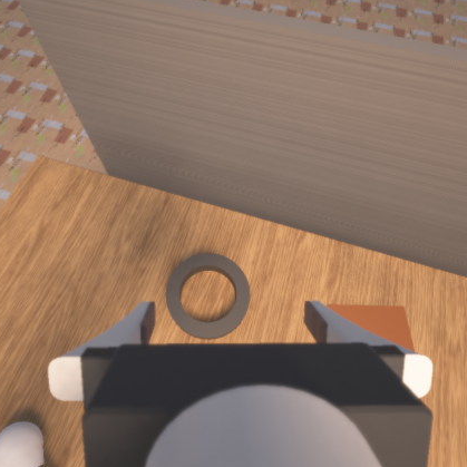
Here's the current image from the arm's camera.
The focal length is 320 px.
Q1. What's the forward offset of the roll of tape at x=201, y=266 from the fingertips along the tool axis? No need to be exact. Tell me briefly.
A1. Roughly 29 centimetres ahead of the tips.

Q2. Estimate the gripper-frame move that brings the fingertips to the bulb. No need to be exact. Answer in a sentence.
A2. The bulb is 20 centimetres to the left, 23 centimetres down and 15 centimetres forward.

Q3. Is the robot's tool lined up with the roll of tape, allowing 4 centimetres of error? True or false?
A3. false

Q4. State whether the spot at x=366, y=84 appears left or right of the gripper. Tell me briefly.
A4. Right, I think.

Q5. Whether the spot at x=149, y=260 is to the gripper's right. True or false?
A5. false

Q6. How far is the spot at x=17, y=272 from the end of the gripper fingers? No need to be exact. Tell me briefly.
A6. Approximately 43 centimetres.

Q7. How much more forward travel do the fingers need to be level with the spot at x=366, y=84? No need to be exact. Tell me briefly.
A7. 28 centimetres.

